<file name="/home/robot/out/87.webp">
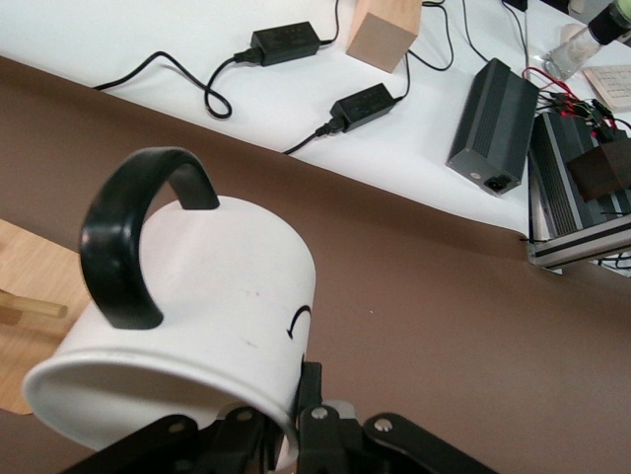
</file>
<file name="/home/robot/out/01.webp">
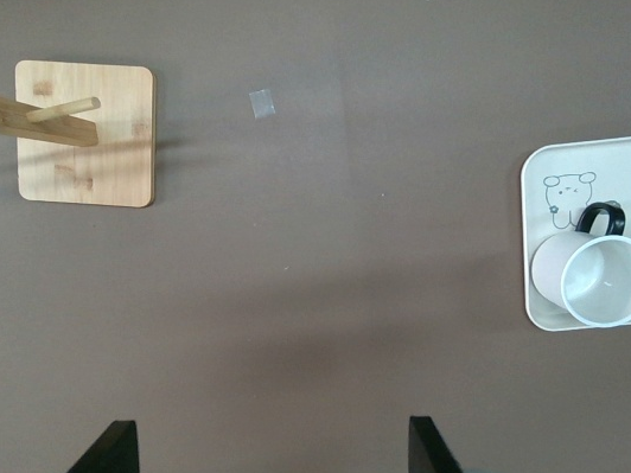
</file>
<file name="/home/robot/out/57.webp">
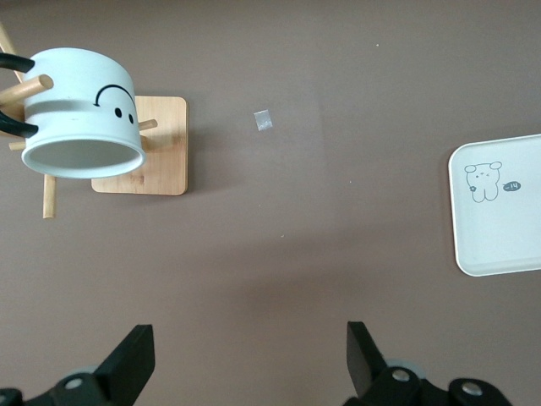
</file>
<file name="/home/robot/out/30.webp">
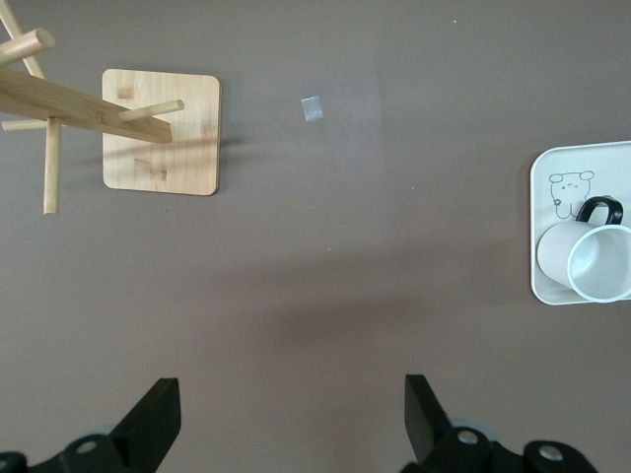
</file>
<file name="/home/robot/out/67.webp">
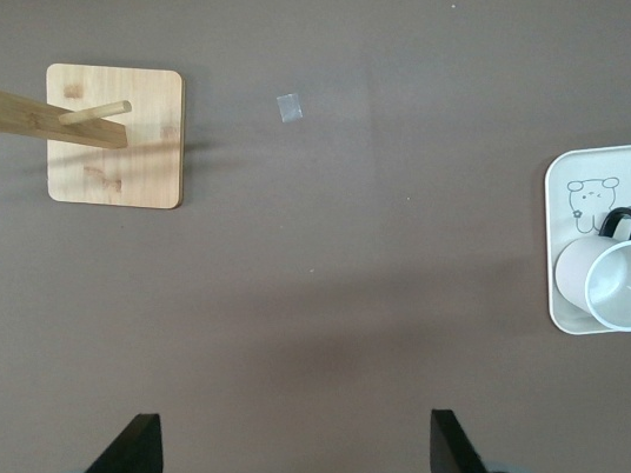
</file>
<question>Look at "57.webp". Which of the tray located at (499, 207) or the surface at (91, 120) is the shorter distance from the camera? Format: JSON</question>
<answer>{"answer": "surface at (91, 120)"}</answer>
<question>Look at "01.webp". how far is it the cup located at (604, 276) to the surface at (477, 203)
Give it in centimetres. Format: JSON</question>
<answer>{"answer_cm": 17.7}</answer>
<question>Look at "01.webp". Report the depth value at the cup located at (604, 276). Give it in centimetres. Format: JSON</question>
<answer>{"answer_cm": 54.9}</answer>
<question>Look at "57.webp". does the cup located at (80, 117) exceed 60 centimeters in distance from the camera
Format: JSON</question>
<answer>{"answer": false}</answer>
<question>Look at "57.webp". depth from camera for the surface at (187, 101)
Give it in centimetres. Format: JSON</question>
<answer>{"answer_cm": 53.7}</answer>
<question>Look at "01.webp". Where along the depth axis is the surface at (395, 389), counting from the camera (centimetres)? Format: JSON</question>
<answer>{"answer_cm": 56.7}</answer>
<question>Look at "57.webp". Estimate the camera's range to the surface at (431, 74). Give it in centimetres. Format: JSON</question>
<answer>{"answer_cm": 51.9}</answer>
